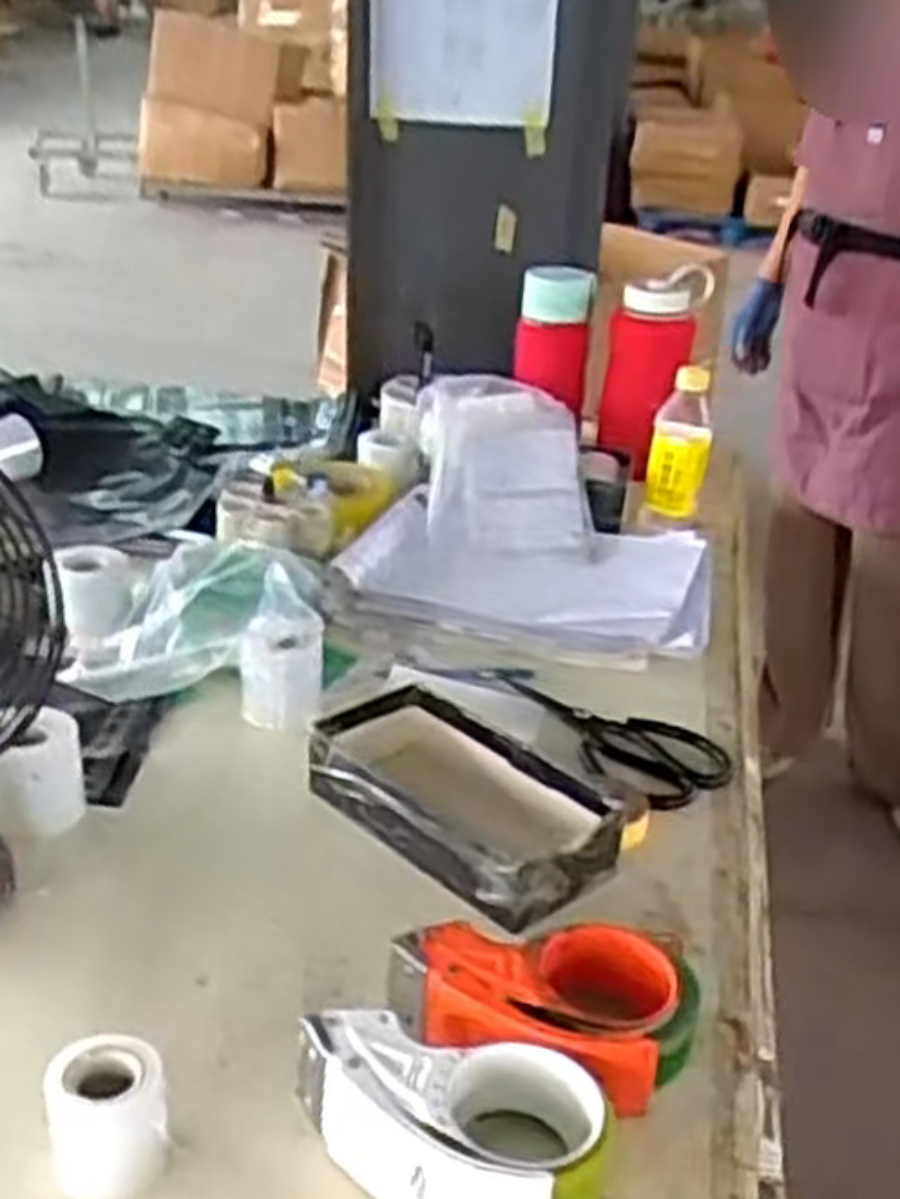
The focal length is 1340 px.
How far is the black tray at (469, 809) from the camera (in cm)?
92.8
